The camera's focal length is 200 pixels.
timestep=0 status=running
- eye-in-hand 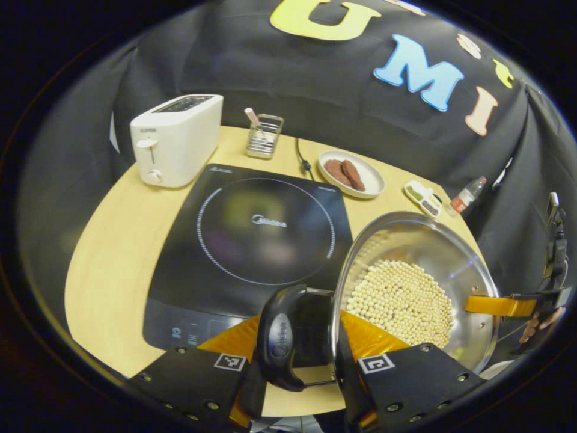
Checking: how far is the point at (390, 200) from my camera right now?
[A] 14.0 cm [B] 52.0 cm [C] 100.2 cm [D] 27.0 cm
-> [B]
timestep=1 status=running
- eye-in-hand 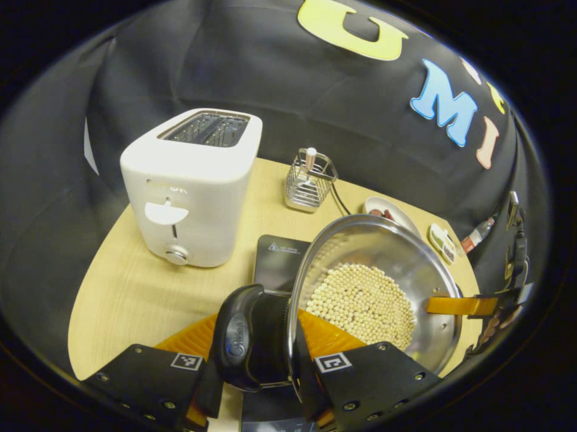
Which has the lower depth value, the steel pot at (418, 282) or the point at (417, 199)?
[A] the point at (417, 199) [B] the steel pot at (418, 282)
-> [B]
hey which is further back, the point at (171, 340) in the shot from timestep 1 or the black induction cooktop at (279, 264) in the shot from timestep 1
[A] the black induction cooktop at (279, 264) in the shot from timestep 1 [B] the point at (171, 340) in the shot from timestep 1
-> [A]
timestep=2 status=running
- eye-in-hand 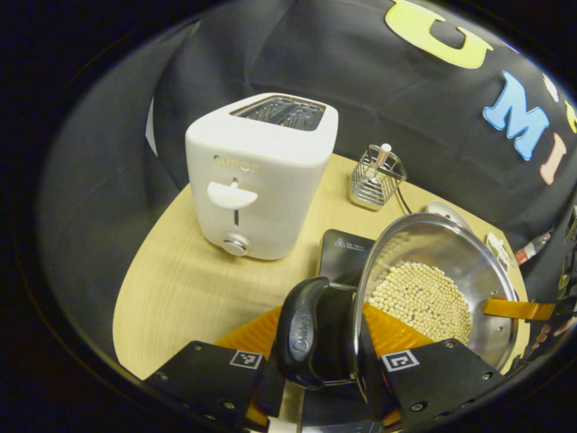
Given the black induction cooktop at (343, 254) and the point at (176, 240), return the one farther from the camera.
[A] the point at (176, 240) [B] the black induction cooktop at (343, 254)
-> [A]
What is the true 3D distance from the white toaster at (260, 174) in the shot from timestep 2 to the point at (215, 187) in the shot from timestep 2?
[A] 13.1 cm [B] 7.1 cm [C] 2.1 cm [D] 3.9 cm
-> [D]
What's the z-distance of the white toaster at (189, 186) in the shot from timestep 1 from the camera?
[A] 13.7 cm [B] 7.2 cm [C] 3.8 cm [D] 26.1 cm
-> [A]
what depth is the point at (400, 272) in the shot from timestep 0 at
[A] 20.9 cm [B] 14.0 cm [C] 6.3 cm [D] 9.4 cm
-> [A]
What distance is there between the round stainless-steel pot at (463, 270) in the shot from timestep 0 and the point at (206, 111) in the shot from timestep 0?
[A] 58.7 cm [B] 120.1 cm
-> [A]
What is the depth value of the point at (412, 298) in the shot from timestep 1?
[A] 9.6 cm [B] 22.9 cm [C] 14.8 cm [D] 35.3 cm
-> [B]
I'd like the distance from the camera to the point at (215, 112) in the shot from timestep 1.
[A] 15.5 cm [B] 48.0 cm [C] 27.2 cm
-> [C]
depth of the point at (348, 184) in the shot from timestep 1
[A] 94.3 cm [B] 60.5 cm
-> [B]
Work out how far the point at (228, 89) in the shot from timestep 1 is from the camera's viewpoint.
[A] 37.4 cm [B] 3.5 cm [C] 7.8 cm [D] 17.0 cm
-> [A]
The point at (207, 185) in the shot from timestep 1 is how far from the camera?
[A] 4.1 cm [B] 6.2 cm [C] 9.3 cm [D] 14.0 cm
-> [D]
